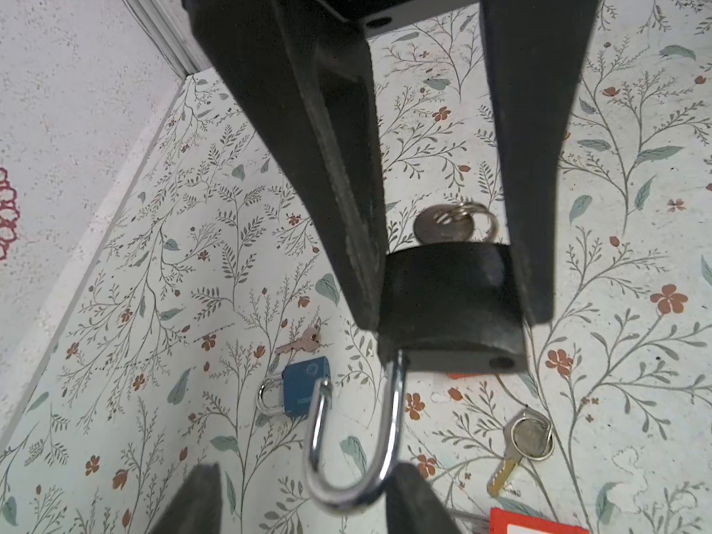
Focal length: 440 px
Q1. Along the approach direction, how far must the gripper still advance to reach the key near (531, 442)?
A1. About 11.6 cm.

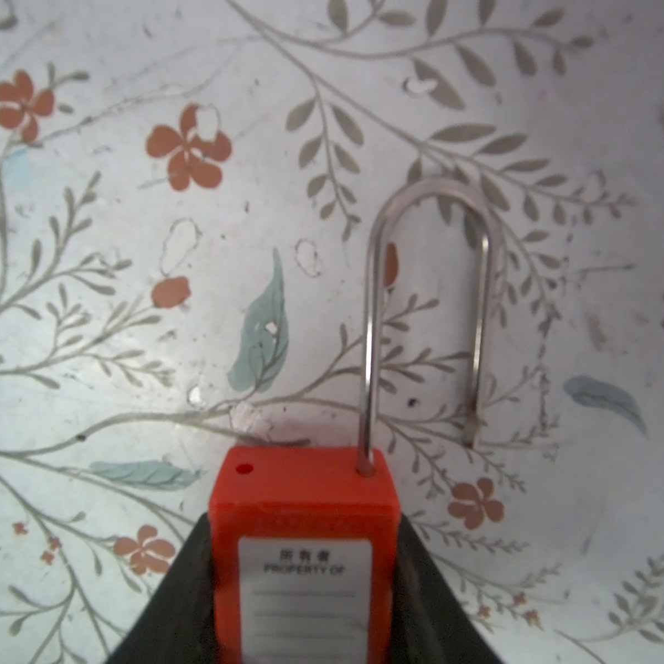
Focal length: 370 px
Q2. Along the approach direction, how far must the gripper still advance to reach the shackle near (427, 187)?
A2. About 2.2 cm.

